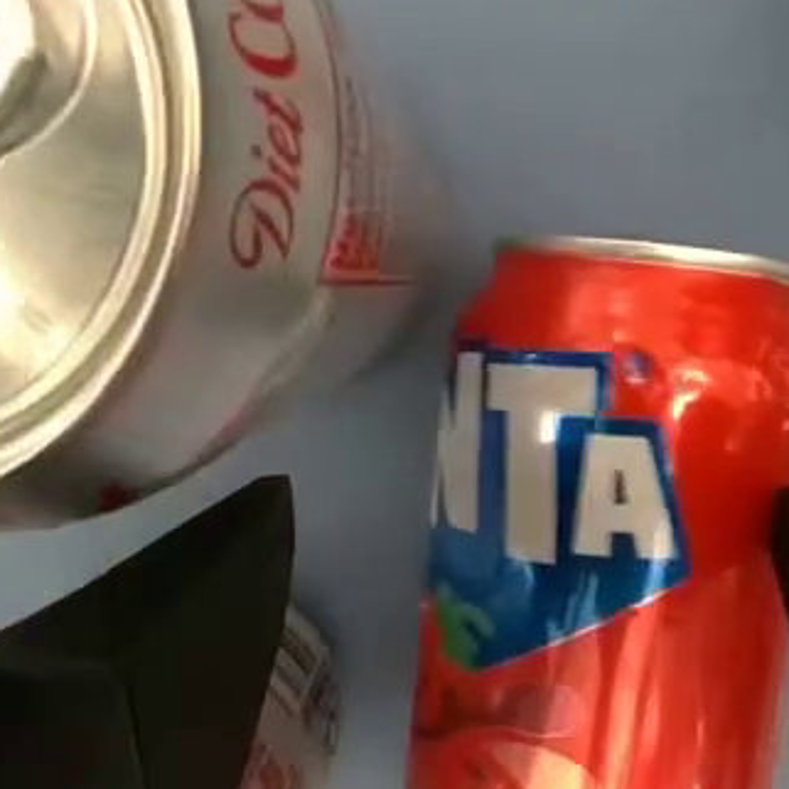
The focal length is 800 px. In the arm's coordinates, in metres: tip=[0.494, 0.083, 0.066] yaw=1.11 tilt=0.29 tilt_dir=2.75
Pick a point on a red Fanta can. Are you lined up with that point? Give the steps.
Red Fanta can: at (618, 505)
Where the gripper would land: (545, 521)
Error right in the picture ≈ 0.008 m
Error up in the picture ≈ 0.005 m
Picture right, in the arm's axes = (cos(yaw), sin(yaw)) = (cos(1.11), sin(1.11)) = (0.445, 0.896)
Picture up, in the arm's axes = (-sin(yaw), cos(yaw)) = (-0.896, 0.445)
Move = error right × picture right + error up × picture up = 0.008 × (0.445, 0.896) + 0.005 × (-0.896, 0.445) = (-0.001, 0.009) m
Goal = tip + move = (0.494, 0.083) + (-0.001, 0.009) = (0.493, 0.092) m
Length of the move = √((-0.001)² + 0.009²) = 0.009 m
Lined up (within 0.02 m)? 0.009 < 0.02, so yes
